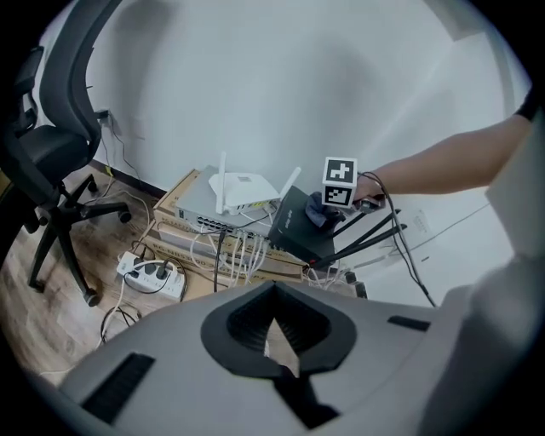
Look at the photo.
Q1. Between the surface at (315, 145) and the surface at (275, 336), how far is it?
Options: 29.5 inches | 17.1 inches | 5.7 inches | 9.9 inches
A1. 29.5 inches

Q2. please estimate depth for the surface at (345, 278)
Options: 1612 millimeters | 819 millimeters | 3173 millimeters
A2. 819 millimeters

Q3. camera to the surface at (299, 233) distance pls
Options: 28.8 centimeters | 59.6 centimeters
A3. 28.8 centimeters

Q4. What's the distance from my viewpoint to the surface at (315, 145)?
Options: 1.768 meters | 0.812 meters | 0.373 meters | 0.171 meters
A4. 0.373 meters

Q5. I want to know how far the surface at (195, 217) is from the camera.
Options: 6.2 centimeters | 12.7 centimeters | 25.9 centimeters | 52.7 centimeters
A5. 25.9 centimeters

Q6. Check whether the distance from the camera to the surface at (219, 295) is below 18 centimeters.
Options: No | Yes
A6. Yes

